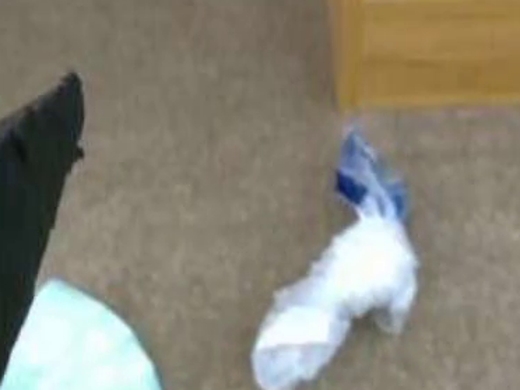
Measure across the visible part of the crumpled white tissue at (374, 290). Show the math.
Real span ~ 7.2 cm
Edge pixels: (312, 263), (412, 307)
Span in pixels = sqrt((412 - 312)**2 + (307 - 263)**2) = 109 px
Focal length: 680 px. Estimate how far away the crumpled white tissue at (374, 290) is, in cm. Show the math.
Distance = focal length * real span / span in pixels = 680 * 7.2 / 109 = 44.9 cm
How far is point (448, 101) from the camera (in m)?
0.596
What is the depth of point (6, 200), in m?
0.096
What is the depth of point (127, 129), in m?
0.586
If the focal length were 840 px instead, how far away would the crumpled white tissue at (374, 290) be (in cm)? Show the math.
Distance = focal length * real span / span in pixels = 840 * 7.2 / 109 = 55.5 cm
